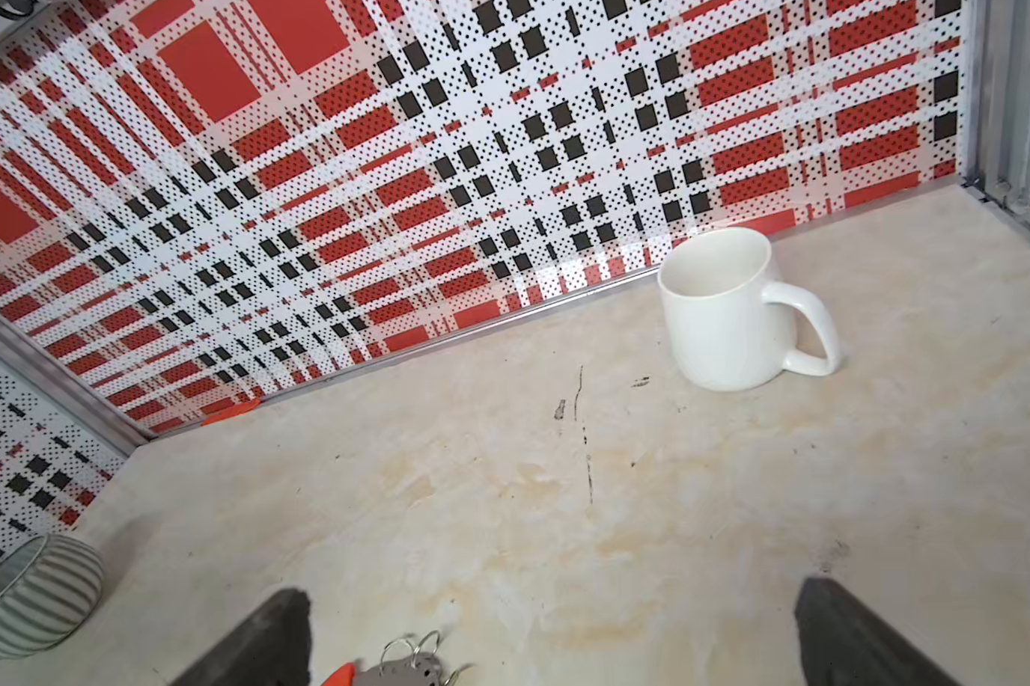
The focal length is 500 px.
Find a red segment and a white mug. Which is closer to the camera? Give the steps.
Red segment: at (197, 57), depth ≈ 49.1 cm
White mug: at (727, 295), depth ≈ 33.1 cm
Compare the depths: 33.1 < 49.1
Closer to the camera: white mug
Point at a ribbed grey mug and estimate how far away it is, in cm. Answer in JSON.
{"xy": [33, 600], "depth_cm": 47.7}
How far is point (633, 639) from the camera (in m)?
0.286
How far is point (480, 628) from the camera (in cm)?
33.0
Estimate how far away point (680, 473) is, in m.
0.351
